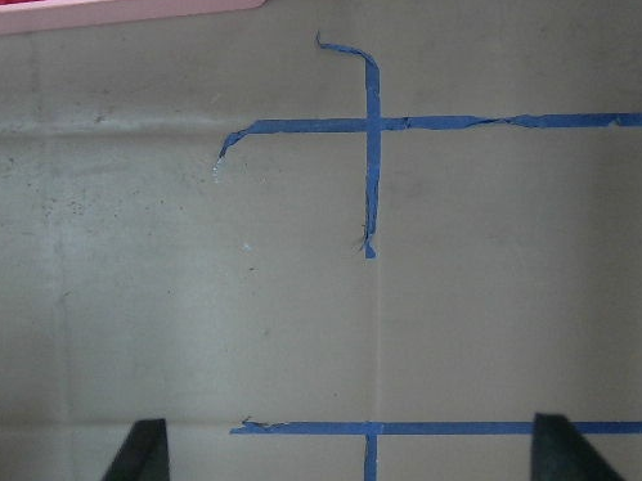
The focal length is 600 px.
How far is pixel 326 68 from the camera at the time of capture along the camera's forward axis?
1.437 feet

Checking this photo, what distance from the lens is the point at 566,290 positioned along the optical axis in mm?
466

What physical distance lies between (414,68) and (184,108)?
174 millimetres

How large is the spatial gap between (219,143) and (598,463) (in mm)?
370

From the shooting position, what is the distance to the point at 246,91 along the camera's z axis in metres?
0.44

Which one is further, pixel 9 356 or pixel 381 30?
pixel 9 356

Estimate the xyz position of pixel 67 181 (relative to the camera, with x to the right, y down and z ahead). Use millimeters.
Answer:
(-195, -45, 453)

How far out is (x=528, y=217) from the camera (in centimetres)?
45.7

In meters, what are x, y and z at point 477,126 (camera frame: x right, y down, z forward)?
(0.116, -0.085, 0.445)

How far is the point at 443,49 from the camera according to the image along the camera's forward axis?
17.14 inches

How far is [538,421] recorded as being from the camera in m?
0.14

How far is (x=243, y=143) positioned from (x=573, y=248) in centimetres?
26.2

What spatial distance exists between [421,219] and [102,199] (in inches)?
9.64

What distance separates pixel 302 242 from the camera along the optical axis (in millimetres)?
460

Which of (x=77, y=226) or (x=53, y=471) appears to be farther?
(x=53, y=471)

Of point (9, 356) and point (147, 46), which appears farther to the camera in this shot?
point (9, 356)

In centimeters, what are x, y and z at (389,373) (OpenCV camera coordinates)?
(5.3, 10.5, 47.8)

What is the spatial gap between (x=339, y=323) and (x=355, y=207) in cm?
9.2

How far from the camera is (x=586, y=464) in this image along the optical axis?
0.403 feet

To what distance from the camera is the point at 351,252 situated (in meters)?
0.46

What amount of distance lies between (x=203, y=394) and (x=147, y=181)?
0.17m
